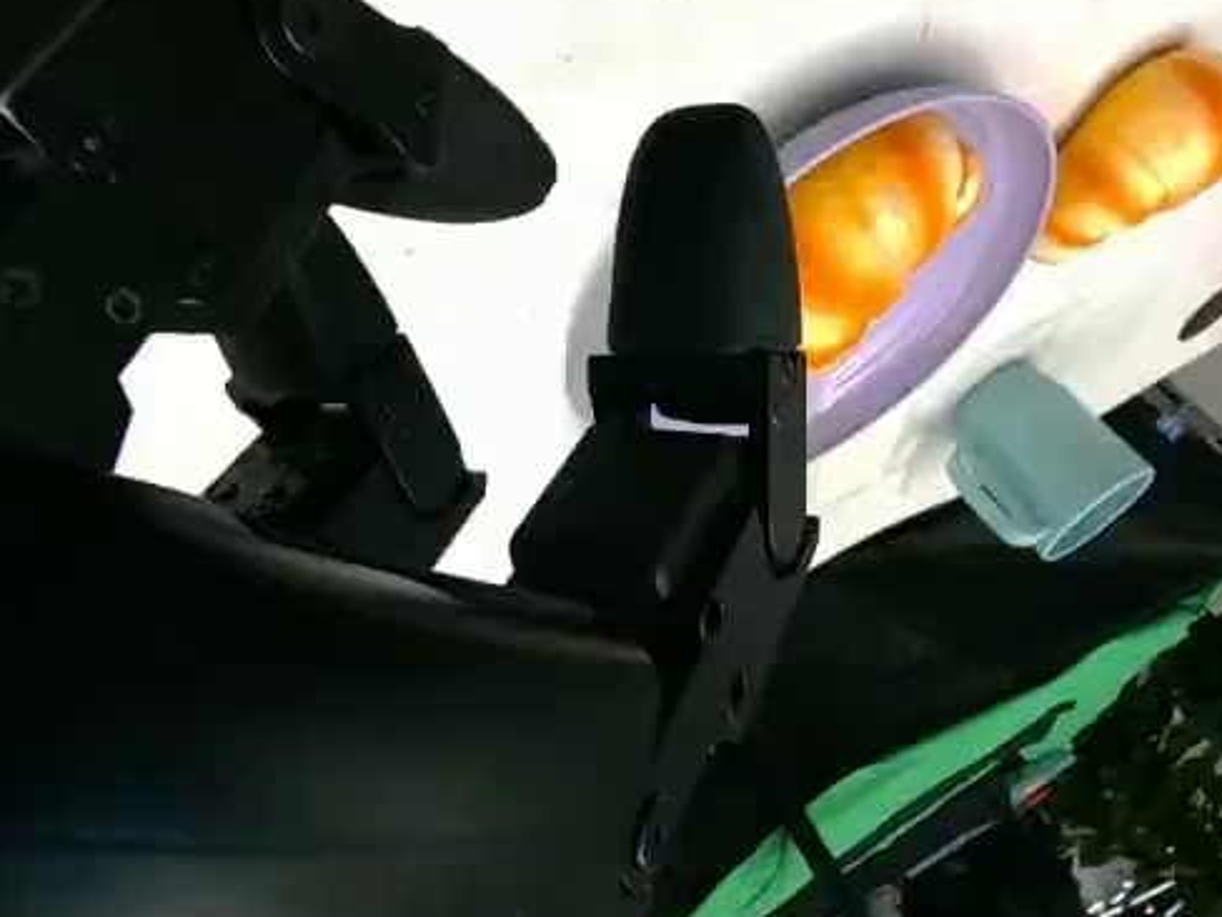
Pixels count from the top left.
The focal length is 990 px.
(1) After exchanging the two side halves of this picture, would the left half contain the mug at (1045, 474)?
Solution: yes
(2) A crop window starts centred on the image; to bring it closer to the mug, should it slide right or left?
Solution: right
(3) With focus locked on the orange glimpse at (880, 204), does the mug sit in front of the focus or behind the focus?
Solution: behind the focus
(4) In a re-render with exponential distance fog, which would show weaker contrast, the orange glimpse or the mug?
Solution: the mug
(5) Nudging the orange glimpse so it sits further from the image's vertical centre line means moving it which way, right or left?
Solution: right
